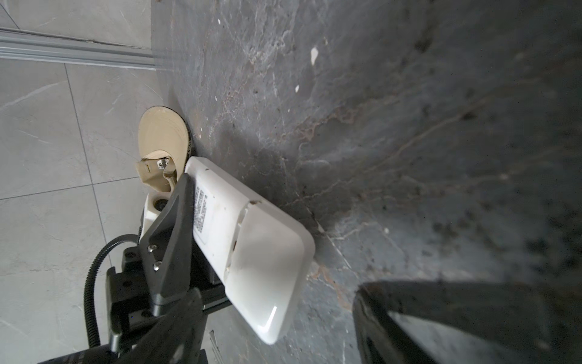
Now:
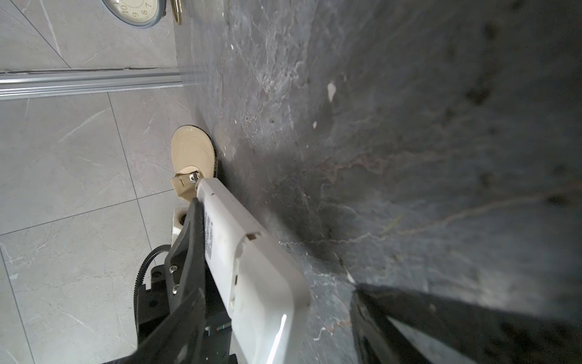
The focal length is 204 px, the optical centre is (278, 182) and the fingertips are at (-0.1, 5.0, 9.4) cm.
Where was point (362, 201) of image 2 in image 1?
[335, 152]
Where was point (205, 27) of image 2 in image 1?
[190, 3]
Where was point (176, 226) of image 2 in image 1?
[150, 210]
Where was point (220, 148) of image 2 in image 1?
[195, 130]
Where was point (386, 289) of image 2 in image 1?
[351, 227]
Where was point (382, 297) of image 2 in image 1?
[347, 236]
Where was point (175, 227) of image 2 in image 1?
[149, 211]
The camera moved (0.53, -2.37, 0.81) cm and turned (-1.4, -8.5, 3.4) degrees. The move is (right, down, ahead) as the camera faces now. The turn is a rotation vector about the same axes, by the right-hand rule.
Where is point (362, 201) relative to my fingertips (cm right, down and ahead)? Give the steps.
In image 1: (335, 152)
Lens distortion: small
Without the rotation = (335, 152) rotated by (1.4, 8.5, -3.4) degrees = (367, 141)
Parallax in y = 141 - 201 = -60 px
Pixels from centre = 141 - 182 = -41 px
Depth = (focal length * move down - pixels from centre * move ahead) / parallax = (204 * (-2.37) - (-41) * 0.81) / (-60) = (-483.48 - (-33.21)) / (-60) = -450.27 / (-60) = 7.5 cm
Right of the camera = (x - centre x) * depth / focal length = (362 - 278) * 7.5 / 204 = 3.1 cm
Down from the camera = (y - centre y) * depth / focal length = (201 - 182) * 7.5 / 204 = 0.7 cm
Offset = (right, down, depth) - fingertips = (3.1, 0.7, 7.5) - (-0.1, 5.0, 9.4) = (3.2, -4.3, -1.9) cm
Between the fingers? no
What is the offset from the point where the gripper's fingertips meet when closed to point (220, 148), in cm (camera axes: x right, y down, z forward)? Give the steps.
In image 1: (195, 130)
Lens distortion: small, but non-square pixels can throw off triangulation
Estimated depth ≈ 28.5 cm
Right of the camera ≈ -8.1 cm
Down from the camera ≈ -4.5 cm
Offset = (right, down, depth) - fingertips = (-8.1, -4.5, 28.5) - (-0.1, 5.0, 9.4) = (-8.0, -9.5, 19.1) cm
Between the fingers? no
